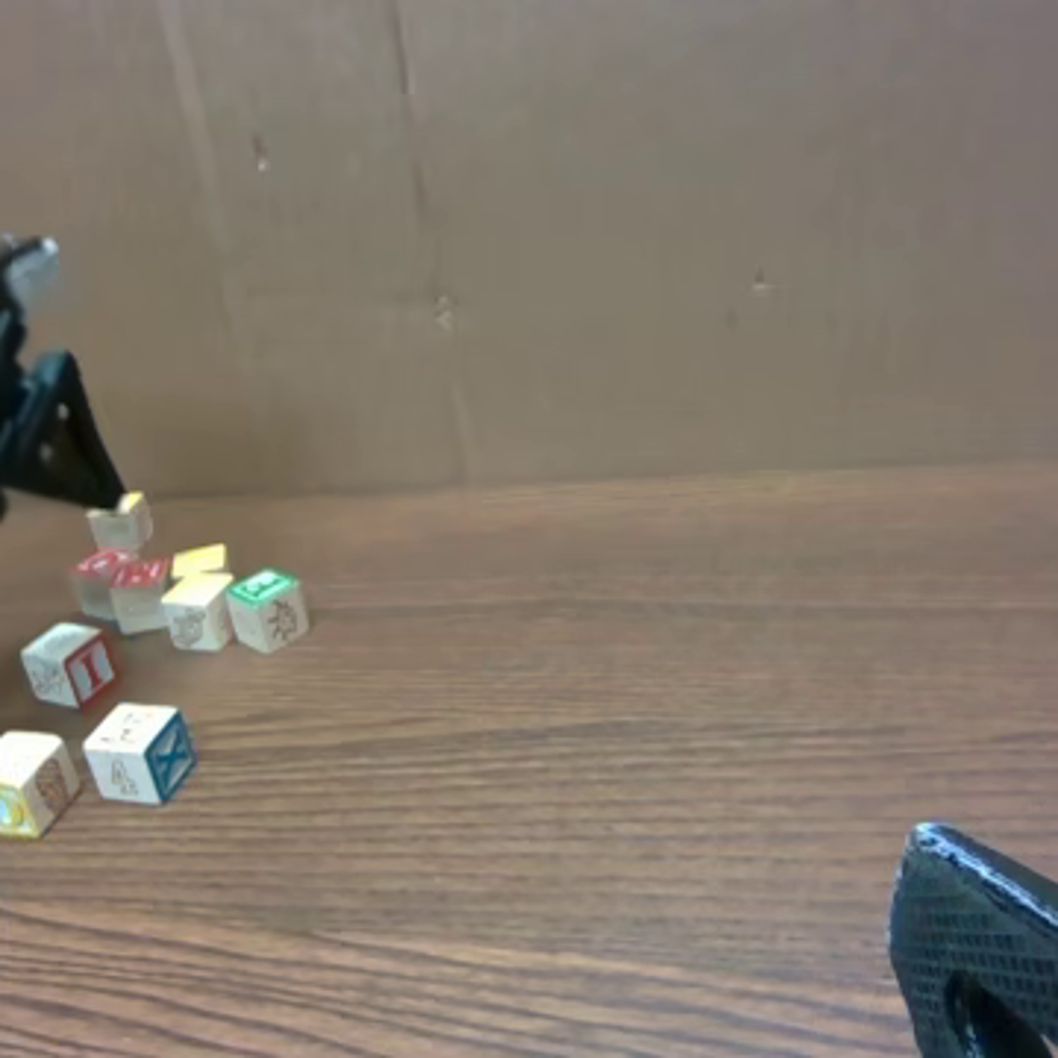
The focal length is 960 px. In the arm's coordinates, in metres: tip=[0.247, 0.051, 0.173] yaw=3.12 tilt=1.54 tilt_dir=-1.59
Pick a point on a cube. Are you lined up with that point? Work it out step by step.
Cube: pixel (72, 674)
Going straight down, the gripper lands: below the image
Gap right in the image ≈ -0.207 m
Gap up in the image ≈ 0.319 m
Image right, in the arm's axes = (cos(yaw), sin(yaw)) = (cos(3.12), sin(3.12)) = (-1.000, 0.022)
Image up, in the arm's axes = (-sin(yaw), cos(yaw)) = (-0.022, -1.000)
Move = gap right * image right + gap up * image up = -0.207 * (-1.000, 0.022) + 0.319 * (-0.022, -1.000) = (0.200, -0.324) m
Target = tip + move = (0.247, 0.051) + (0.200, -0.324) = (0.447, -0.273) m
Distance to move = sqrt(0.200^2 + (-0.324)^2) = 0.381 m
Lined up (within 0.02 m)? 0.381 >= 0.02, so no
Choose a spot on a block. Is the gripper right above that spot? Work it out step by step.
Block: pixel (19, 780)
Going straight down, the gripper lands: below the image
Gap right in the image ≈ -0.194 m
Gap up in the image ≈ 0.230 m
Image right, in the arm's axes = (cos(yaw), sin(yaw)) = (cos(3.12), sin(3.12)) = (-1.000, 0.022)
Image up, in the arm's axes = (-sin(yaw), cos(yaw)) = (-0.022, -1.000)
Move = gap right * image right + gap up * image up = -0.194 * (-1.000, 0.022) + 0.230 * (-0.022, -1.000) = (0.189, -0.234) m
Target = tip + move = (0.247, 0.051) + (0.189, -0.234) = (0.436, -0.183) m
Distance to move = sqrt(0.189^2 + (-0.234)^2) = 0.301 m
Lined up (within 0.02 m)? 0.301 >= 0.02, so no
